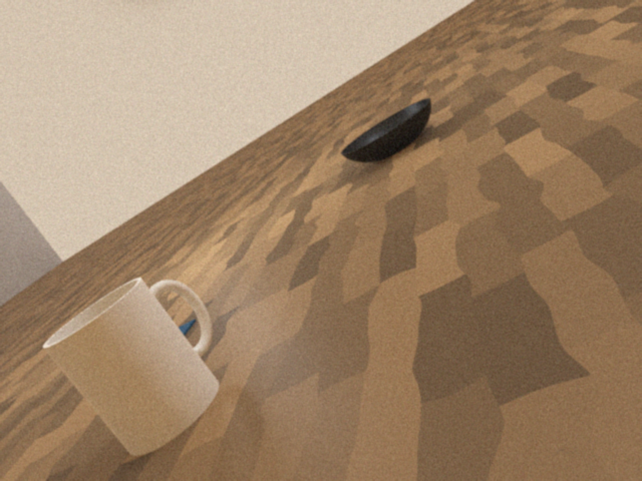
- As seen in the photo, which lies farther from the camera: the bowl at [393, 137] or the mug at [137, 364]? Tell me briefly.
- The bowl lies farther out.
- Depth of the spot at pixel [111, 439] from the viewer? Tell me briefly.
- Depth: 53.5 centimetres.
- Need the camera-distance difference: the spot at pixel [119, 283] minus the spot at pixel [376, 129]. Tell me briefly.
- Roughly 49.6 centimetres.
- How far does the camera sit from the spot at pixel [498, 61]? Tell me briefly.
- The camera is 118.9 centimetres from the spot at pixel [498, 61].
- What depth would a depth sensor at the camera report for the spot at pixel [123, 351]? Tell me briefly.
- About 44.2 centimetres from the camera.
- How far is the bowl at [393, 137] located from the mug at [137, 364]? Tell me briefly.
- I'd say 57.2 centimetres.
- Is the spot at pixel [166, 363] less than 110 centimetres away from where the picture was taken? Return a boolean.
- true
